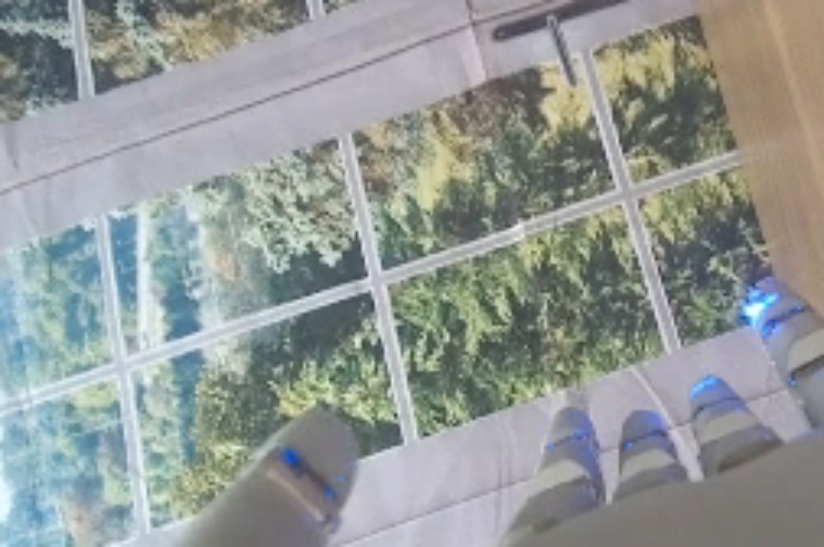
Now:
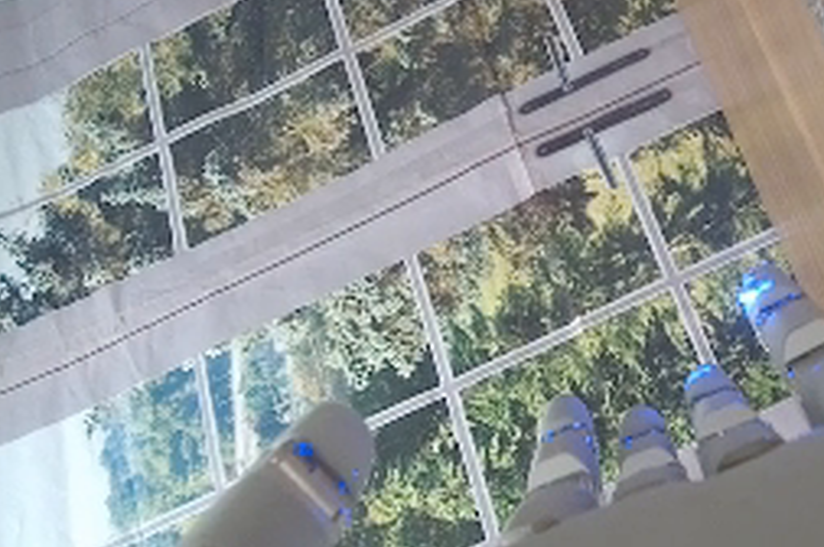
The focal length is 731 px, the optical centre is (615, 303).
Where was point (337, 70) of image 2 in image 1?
out of view
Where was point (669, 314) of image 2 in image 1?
[618, 229]
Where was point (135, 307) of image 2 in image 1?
[31, 154]
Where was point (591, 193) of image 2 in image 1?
[547, 89]
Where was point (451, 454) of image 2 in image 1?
[373, 351]
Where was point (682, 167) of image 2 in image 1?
[648, 72]
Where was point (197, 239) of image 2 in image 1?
[105, 85]
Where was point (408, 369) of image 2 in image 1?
[334, 257]
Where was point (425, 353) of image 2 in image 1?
[353, 241]
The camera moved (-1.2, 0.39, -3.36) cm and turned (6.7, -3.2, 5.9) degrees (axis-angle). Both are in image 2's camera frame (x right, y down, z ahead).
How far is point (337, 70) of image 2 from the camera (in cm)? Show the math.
Match in image 1: out of view, so can't triangulate
Depth ≈ 69.7 cm
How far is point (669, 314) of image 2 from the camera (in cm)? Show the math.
Match in image 1: (618, 229)
Lens distortion: small
With the camera's turn undone = (618, 229) rotated by (-6.7, 3.2, -5.9) degrees = (656, 313)
Disparity in x = 656 − 669 = -13 px
Pixels from centre = 656 − 615 = 41 px
Depth = (focal length × move right − pixels from centre × move ahead) ÷ disparity = (731 × (-1.2) − 41 × (-3.36)) ÷ (-13) = (-877.2 − (-137.76)) ÷ (-13) = -739.44 ÷ (-13) = 56.9 cm
